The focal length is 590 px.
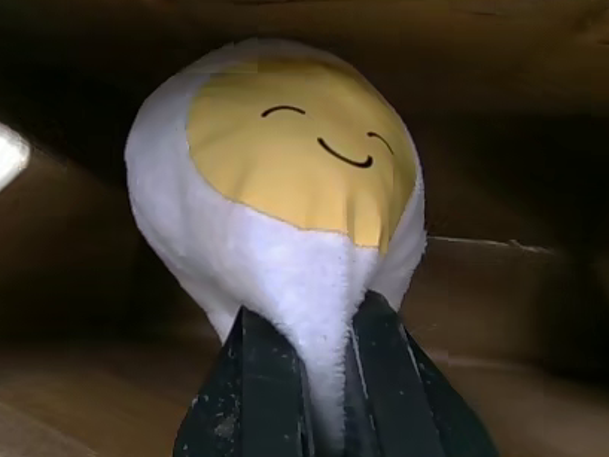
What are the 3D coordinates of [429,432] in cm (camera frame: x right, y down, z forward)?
(1.3, 2.2, 6.4)

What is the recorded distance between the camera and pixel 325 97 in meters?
0.098

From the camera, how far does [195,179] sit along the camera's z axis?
88 mm

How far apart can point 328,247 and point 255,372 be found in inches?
0.76

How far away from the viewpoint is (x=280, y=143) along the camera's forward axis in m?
0.087

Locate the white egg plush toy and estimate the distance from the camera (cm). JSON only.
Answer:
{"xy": [288, 180], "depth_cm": 8.2}

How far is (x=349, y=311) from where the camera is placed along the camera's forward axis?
0.076 metres

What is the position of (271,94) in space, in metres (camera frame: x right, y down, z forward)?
(-0.006, -0.022, 0.096)

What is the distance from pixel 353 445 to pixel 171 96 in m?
0.066

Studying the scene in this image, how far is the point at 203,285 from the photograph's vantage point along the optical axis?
8.9 cm

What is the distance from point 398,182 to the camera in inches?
3.72

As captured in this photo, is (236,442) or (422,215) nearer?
(236,442)

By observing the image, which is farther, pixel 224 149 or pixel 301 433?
pixel 224 149

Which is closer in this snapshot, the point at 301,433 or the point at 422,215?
the point at 301,433

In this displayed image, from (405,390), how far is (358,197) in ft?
0.093

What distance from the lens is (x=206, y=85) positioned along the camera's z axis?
10.0 centimetres

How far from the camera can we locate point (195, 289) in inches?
3.63
